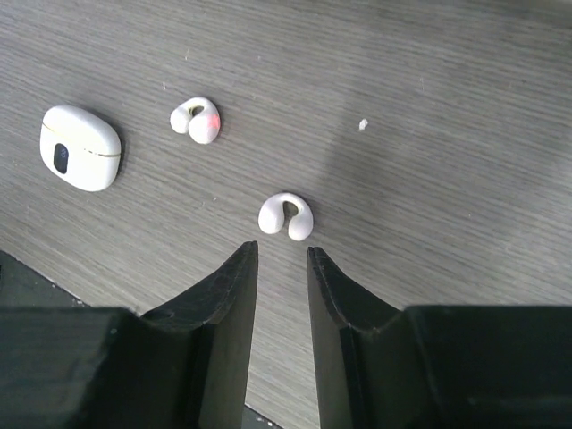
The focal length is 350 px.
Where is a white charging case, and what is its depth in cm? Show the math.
Pixel: (80, 145)
Edges: (41, 129), (118, 167)
Size in pixels = sqrt((118 - 41)^2 + (167 - 129)^2) = 86 px
Physical size: about 5.0 cm
Distance from the camera = focal length * physical size / size in pixels = 350 * 5.0 / 86 = 20.3 cm
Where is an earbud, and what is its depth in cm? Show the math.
Pixel: (271, 216)
Edges: (261, 209), (313, 221)
Size in pixels = sqrt((313 - 261)^2 + (221 - 209)^2) = 53 px
Physical size: about 2.7 cm
Distance from the camera = focal length * physical size / size in pixels = 350 * 2.7 / 53 = 17.8 cm
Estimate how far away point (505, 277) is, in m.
0.153
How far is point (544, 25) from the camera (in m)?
0.129
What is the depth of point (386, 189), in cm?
16.3
